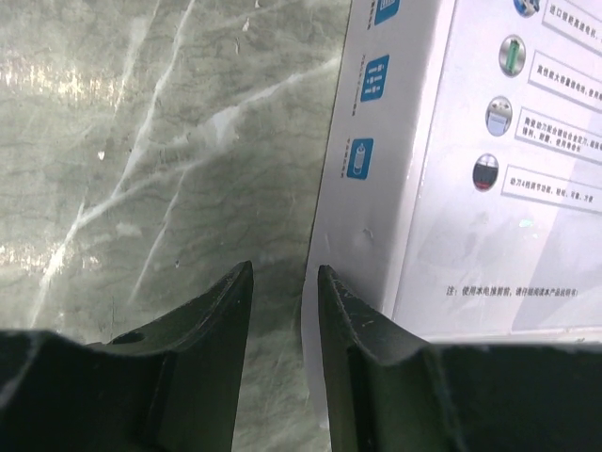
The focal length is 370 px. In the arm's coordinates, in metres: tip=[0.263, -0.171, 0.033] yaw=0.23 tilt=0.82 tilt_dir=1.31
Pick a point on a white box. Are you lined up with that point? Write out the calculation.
White box: at (458, 218)
Going straight down, the gripper lands at: (264, 258)
Gap right in the picture ≈ 0.050 m
Gap up in the picture ≈ 0.024 m
Picture right, in the arm's axes = (cos(yaw), sin(yaw)) = (cos(0.23), sin(0.23)) = (0.974, 0.228)
Picture up, in the arm's axes = (-sin(yaw), cos(yaw)) = (-0.228, 0.974)
Move = gap right × picture right + gap up × picture up = 0.050 × (0.974, 0.228) + 0.024 × (-0.228, 0.974) = (0.043, 0.035) m
New position = tip + move = (0.263, -0.171) + (0.043, 0.035) = (0.306, -0.136) m
Distance to move = √(0.043² + 0.035²) = 0.055 m
Lined up (within 0.02 m)? 0.055 ≥ 0.02, so no
